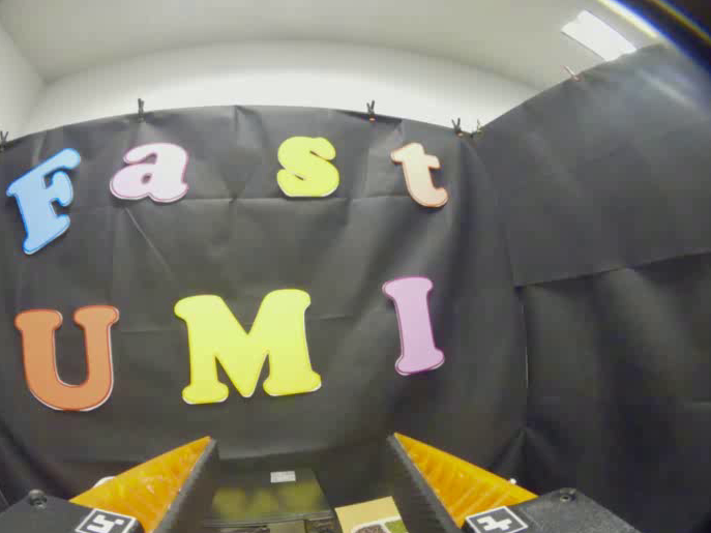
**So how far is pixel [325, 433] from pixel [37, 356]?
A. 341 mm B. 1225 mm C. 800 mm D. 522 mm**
C

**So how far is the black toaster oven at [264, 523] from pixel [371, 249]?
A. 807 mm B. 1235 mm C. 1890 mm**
A

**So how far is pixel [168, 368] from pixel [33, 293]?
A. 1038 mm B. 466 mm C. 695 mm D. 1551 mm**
B

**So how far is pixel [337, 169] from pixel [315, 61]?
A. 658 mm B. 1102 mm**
A

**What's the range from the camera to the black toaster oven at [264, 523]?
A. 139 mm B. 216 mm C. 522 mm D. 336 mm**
D

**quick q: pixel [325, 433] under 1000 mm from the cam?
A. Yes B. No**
A

